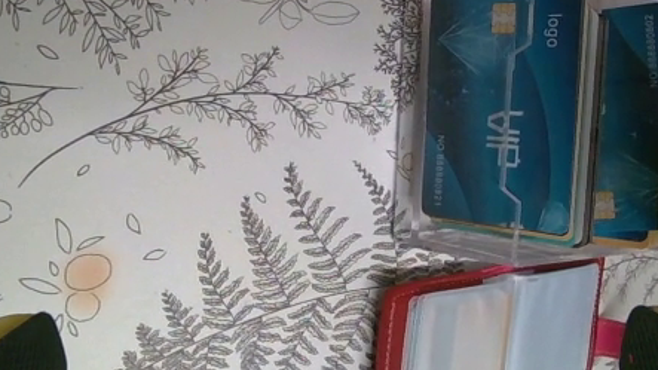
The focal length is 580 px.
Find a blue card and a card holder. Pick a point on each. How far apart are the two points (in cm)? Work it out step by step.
Blue card: at (505, 52), depth ≈ 20.7 cm
Card holder: at (489, 349), depth ≈ 25.8 cm
Gap across the image ≈ 12.7 cm
Depth gap = 25.8 - 20.7 = 5.1 cm
Total distance = √(gap across the image² + depth gap²) = √(12.7² + 5.1²) = 13.7 cm
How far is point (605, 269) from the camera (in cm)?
32.7
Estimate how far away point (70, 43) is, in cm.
15.9
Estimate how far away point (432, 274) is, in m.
0.247
